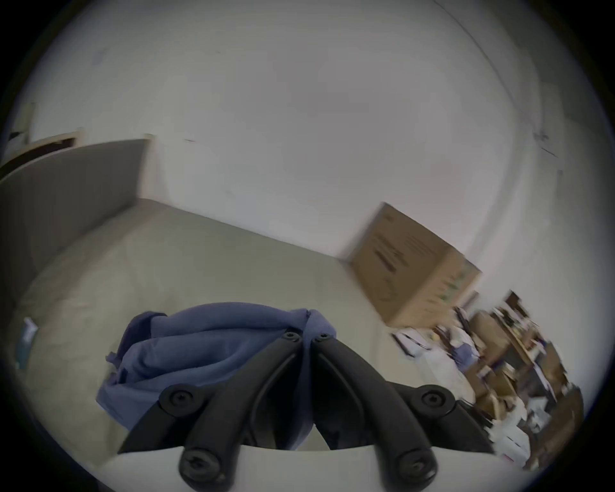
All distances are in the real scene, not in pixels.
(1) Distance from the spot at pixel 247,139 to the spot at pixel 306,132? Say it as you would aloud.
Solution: Thirty-two centimetres.
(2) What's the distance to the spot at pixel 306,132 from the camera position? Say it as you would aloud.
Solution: Eighty-six centimetres.
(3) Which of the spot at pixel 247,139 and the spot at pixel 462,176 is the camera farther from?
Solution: The spot at pixel 462,176.
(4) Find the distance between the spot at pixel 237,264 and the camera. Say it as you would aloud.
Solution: Seventy-five centimetres.
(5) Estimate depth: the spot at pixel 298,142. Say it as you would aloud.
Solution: Eighty-eight centimetres.
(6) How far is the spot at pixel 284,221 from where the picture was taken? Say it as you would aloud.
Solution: One hundred eight centimetres.
